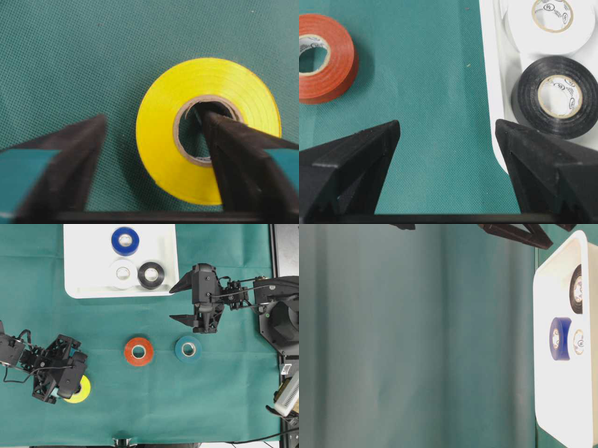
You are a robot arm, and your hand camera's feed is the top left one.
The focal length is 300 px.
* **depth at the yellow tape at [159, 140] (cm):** 15
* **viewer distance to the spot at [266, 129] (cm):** 15
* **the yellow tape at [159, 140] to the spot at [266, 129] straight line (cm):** 5
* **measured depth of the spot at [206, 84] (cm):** 15
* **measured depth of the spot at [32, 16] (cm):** 17
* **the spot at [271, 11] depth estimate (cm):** 17
